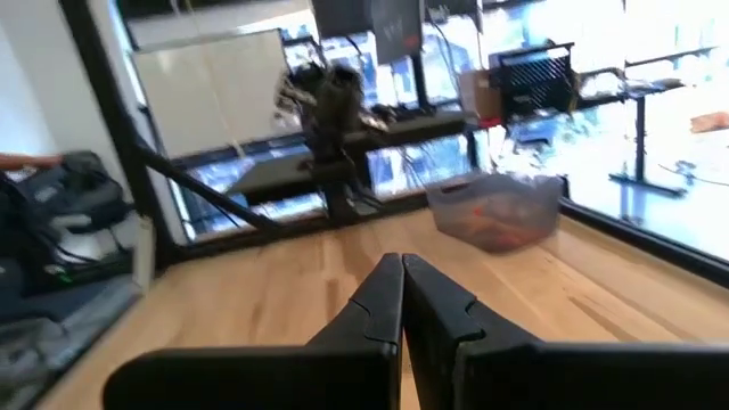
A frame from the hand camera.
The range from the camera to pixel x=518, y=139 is 3.36 metres.
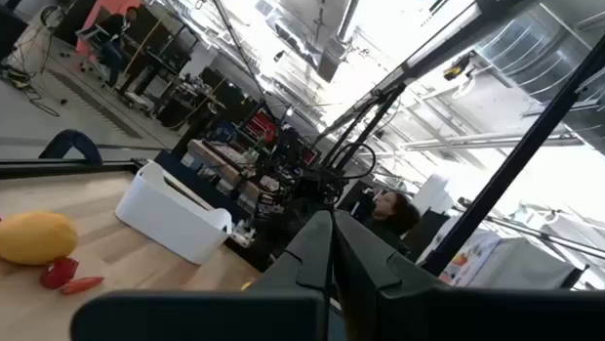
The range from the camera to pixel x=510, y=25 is 2.20 metres.
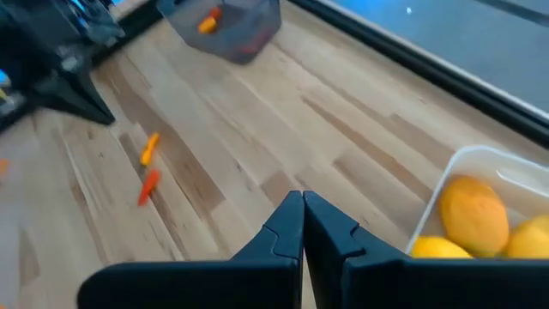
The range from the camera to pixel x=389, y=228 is 0.32 metres.
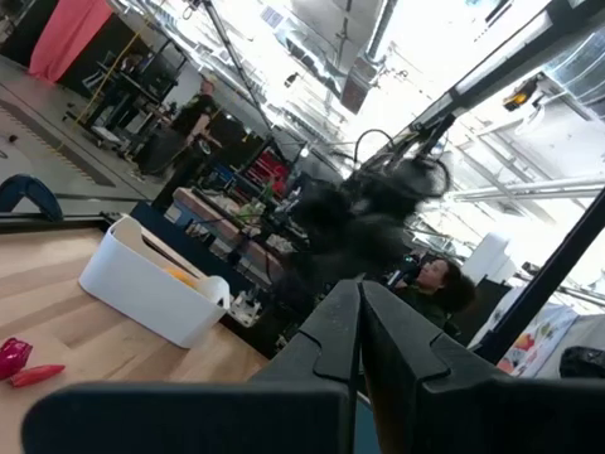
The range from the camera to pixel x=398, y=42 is 3.89 metres.
